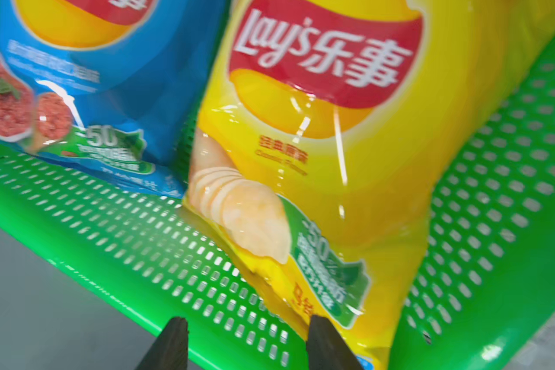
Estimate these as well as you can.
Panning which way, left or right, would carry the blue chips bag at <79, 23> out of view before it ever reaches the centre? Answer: right
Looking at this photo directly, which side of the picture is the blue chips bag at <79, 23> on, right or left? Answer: left
